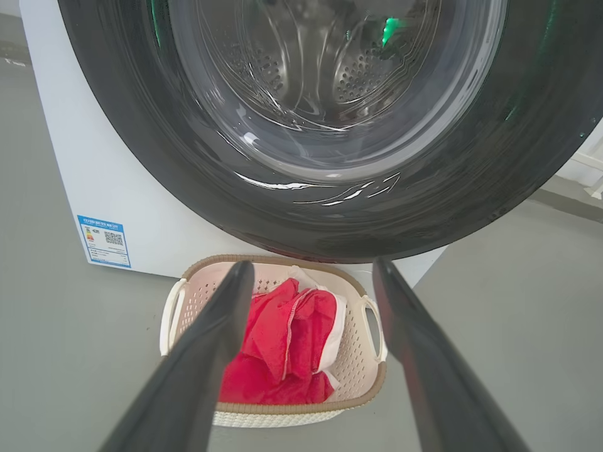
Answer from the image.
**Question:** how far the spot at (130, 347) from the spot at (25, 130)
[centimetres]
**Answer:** As the crow flies, the spot at (130, 347) to the spot at (25, 130) is 64.6 centimetres.

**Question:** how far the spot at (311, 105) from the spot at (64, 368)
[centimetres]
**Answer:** As the crow flies, the spot at (311, 105) to the spot at (64, 368) is 51.5 centimetres.

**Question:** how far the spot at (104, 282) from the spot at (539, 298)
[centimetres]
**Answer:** As the crow flies, the spot at (104, 282) to the spot at (539, 298) is 123.5 centimetres.

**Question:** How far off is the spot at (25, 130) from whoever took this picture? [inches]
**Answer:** The spot at (25, 130) is at a depth of 29.5 inches.

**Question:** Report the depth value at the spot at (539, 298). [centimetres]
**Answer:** In camera coordinates, the spot at (539, 298) has a depth of 97.1 centimetres.

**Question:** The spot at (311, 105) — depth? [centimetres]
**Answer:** The z-distance from the camera to the spot at (311, 105) is 43.3 centimetres.

